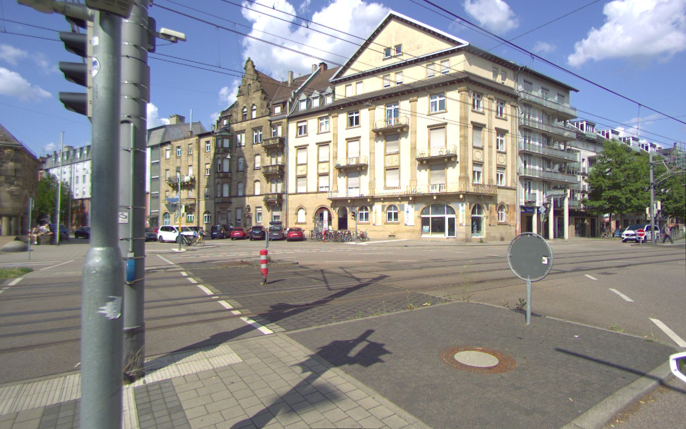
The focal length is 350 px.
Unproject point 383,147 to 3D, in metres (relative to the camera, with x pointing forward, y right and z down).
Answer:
(39.14, 4.23, -7.40)

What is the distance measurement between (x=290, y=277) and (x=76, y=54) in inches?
326

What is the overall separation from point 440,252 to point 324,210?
27.2 metres

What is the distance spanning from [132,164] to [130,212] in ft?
1.45

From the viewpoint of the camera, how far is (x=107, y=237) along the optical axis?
163cm

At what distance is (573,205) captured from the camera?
173 feet

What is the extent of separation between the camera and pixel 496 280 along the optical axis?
9063 mm

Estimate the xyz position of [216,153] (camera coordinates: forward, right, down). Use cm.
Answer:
(5290, -1940, -914)

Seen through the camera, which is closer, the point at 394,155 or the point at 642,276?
the point at 642,276

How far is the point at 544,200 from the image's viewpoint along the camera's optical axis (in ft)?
143

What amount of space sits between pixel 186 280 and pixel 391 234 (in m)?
31.0

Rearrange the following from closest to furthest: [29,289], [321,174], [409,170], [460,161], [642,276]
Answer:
[29,289] < [642,276] < [460,161] < [409,170] < [321,174]

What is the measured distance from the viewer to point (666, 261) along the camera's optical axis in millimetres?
13748

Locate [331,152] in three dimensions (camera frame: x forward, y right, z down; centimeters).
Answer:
(4292, -179, -751)

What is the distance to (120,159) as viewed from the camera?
3183 millimetres

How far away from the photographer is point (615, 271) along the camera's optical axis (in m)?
10.9

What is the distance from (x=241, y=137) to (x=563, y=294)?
5009 centimetres

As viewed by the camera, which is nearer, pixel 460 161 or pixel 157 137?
pixel 460 161

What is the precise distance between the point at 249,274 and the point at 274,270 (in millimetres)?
1042

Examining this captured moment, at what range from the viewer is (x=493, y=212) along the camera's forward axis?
3701 cm

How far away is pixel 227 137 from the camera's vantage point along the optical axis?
52925 millimetres

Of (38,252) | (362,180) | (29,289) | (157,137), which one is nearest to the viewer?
(29,289)
